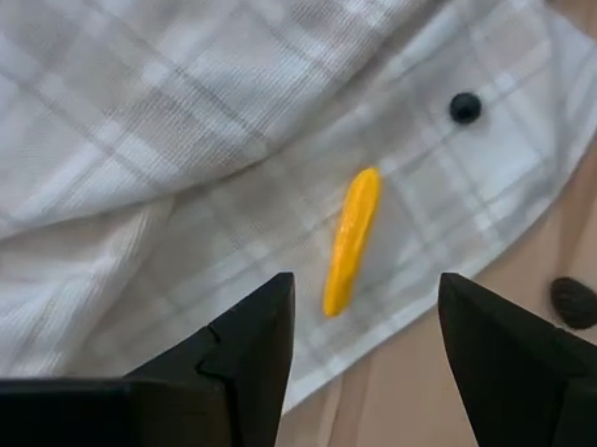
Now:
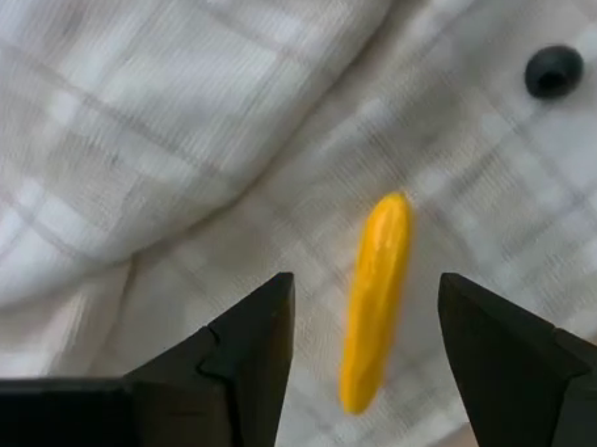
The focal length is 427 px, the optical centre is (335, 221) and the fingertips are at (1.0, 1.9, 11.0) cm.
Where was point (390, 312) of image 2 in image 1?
[363, 245]
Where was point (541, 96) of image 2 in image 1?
[457, 121]
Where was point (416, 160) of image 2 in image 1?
[383, 150]
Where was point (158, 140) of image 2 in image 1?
[223, 108]
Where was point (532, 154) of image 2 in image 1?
[450, 156]
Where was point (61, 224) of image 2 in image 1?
[139, 157]
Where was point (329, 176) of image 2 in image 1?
[330, 151]
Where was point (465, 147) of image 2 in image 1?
[411, 146]
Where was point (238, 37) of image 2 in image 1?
[284, 48]
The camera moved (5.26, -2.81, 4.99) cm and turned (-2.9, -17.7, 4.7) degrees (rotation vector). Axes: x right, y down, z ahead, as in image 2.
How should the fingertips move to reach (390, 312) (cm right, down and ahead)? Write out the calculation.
Same point in image 1: (363, 245)
Lens distortion: small
Corrected for the turn = (363, 245) rotated by (2.9, 17.7, -4.7) degrees = (504, 216)
Shift in x = 504 - 390 = 114 px
Pixels from centre = 504 - 335 = 169 px
Depth = (focal length × move right - pixels from centre × move ahead) / shift = (427 × 5.26 - 169 × 4.99) / 114 = (2246.02 - 843.31) / 114 = 1402.71 / 114 = 12.3 cm
Right of the camera = (x - centre x) × depth / focal length = (390 - 335) × 12.3 / 427 = 1.6 cm
Down from the camera = (y - centre y) × depth / focal length = (312 - 221) × 12.3 / 427 = 2.6 cm
From the fingertips = (right, down, depth) - fingertips = (1.6, 2.6, 12.3) - (1.0, 1.9, 11.0) = (0.6, 0.7, 1.3) cm
Would closing now pinch that exact spot? maybe
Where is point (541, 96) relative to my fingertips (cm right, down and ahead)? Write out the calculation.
Same point in image 1: (457, 121)
Lens distortion: small
Corrected for the turn = (457, 121) rotated by (2.9, 17.7, -4.7) degrees = (611, 63)
Shift in x = 611 - 541 = 70 px
Pixels from centre = 611 - 335 = 276 px
Depth = (focal length × move right - pixels from centre × move ahead) / shift = (427 × 5.26 - 276 × 4.99) / 70 = (2246.02 - 1377.24) / 70 = 868.78 / 70 = 12.4 cm
Right of the camera = (x - centre x) × depth / focal length = (541 - 335) × 12.4 / 427 = 6.0 cm
Down from the camera = (y - centre y) × depth / focal length = (96 - 221) × 12.4 / 427 = -3.6 cm
From the fingertips = (right, down, depth) - fingertips = (6.0, -3.6, 12.4) - (1.0, 1.9, 11.0) = (5.0, -5.5, 1.4) cm
Would closing now pinch that exact spot? no
